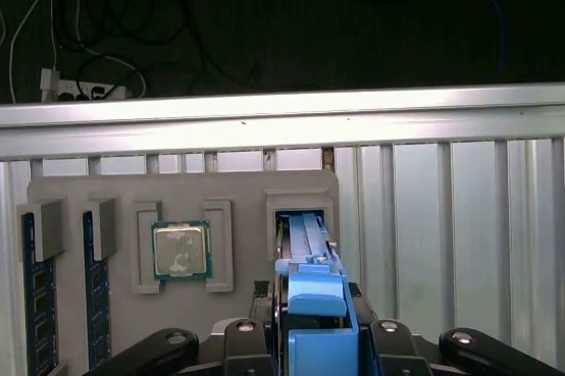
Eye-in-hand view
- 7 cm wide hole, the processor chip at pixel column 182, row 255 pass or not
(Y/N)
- Y
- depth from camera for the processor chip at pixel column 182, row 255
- 25.5 cm
